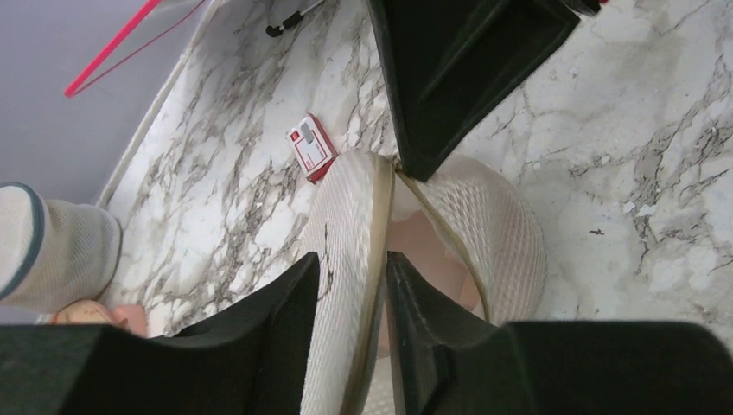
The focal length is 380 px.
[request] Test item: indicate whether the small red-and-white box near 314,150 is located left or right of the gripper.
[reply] Left
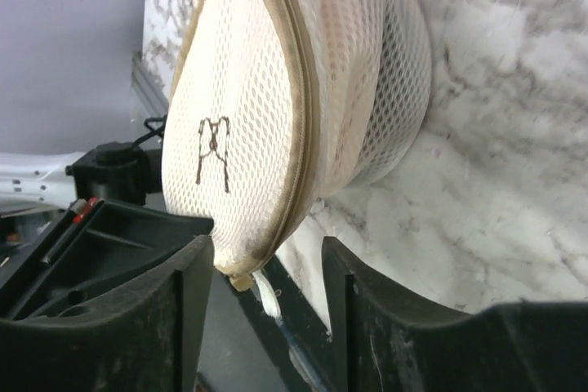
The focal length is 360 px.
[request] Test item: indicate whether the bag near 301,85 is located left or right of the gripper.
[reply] Right
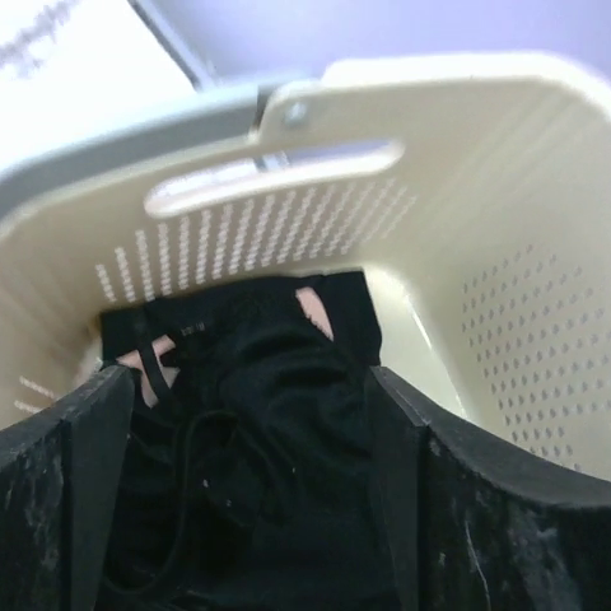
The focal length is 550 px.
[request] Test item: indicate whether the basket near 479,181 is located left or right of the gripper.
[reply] Right
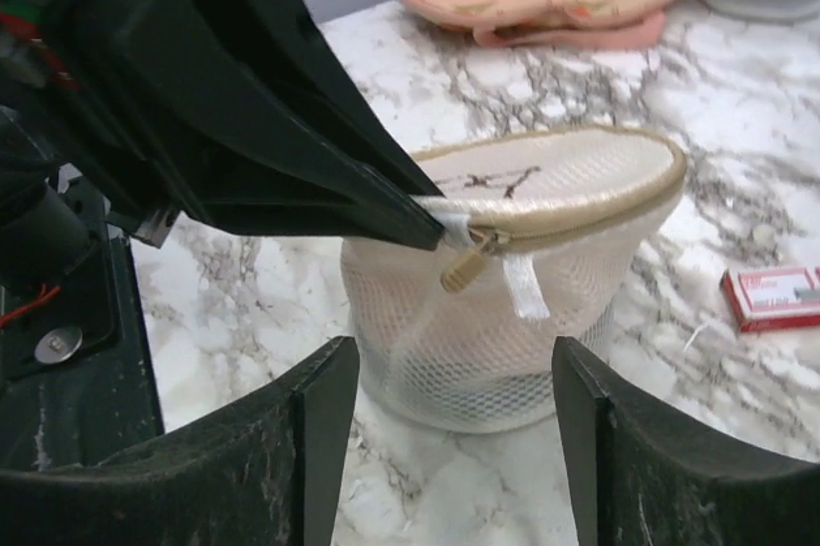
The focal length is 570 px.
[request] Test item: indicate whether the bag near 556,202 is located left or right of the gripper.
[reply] Right
